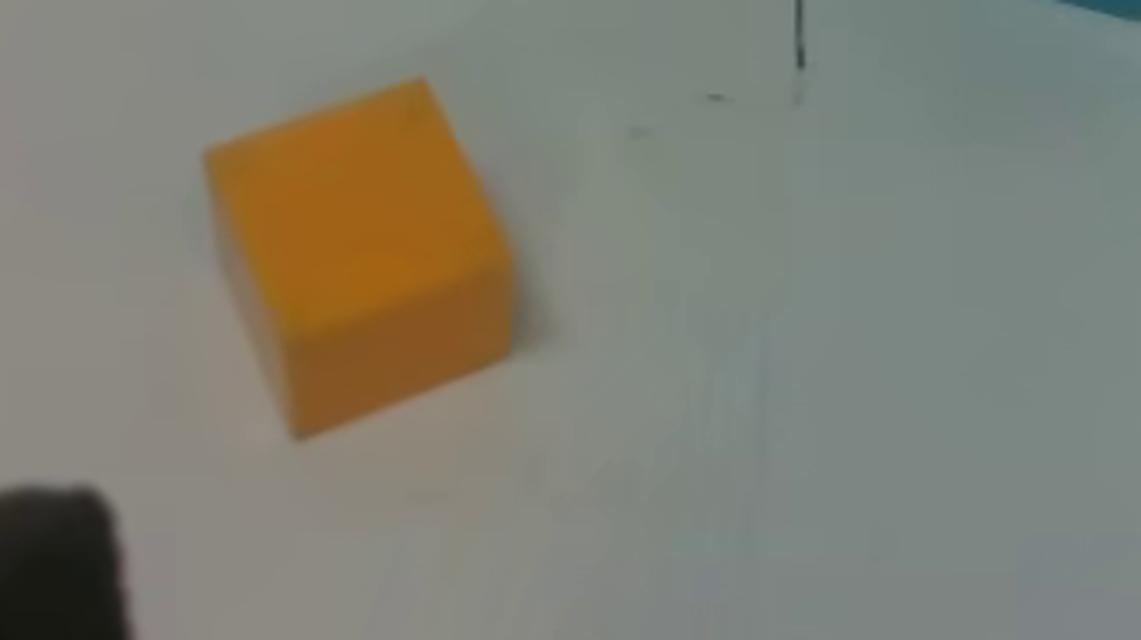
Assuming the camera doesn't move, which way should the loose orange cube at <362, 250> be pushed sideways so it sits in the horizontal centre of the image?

Right

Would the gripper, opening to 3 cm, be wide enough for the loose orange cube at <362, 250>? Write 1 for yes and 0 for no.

0

